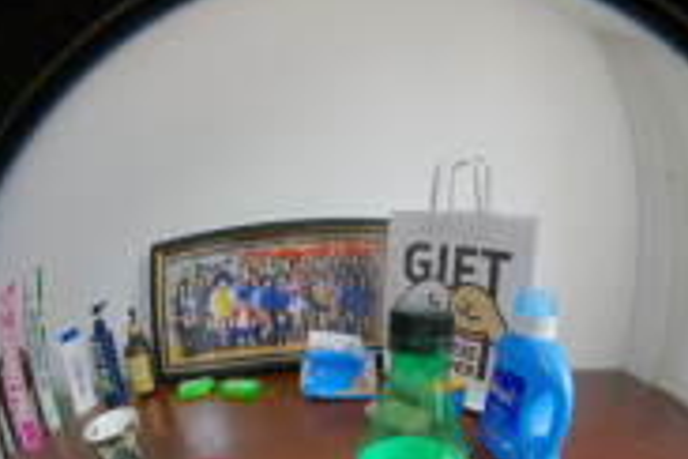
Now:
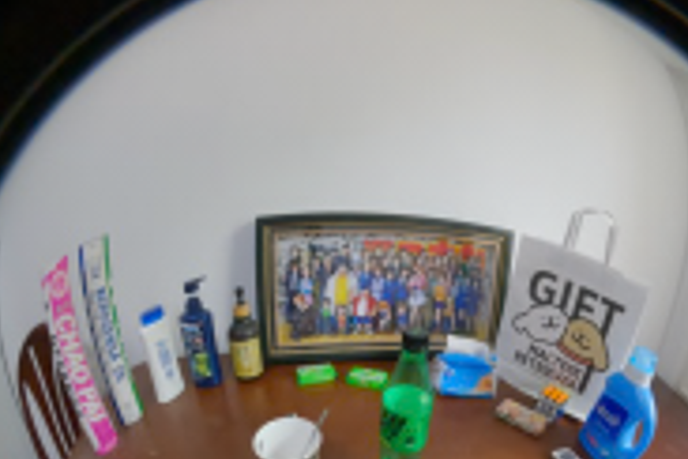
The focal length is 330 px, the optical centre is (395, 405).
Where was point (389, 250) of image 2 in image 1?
[267, 259]
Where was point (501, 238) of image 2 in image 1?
[387, 229]
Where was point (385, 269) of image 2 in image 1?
[262, 277]
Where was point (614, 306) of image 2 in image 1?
[498, 256]
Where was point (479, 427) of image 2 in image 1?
[339, 428]
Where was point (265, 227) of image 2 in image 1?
[158, 253]
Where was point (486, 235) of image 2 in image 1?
[367, 227]
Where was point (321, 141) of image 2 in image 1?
[208, 168]
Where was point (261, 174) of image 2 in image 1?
[161, 207]
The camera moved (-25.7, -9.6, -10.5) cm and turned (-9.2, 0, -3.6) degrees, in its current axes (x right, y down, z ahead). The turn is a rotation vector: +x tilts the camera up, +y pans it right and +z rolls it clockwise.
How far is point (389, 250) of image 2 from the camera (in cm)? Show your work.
Match in image 1: (267, 259)
Lens distortion: too large to triangulate
Depth by eye ≈ 70.5 cm
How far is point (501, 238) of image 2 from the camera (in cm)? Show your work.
Match in image 1: (387, 229)
Lens distortion: too large to triangulate
Depth by eye ≈ 71.8 cm
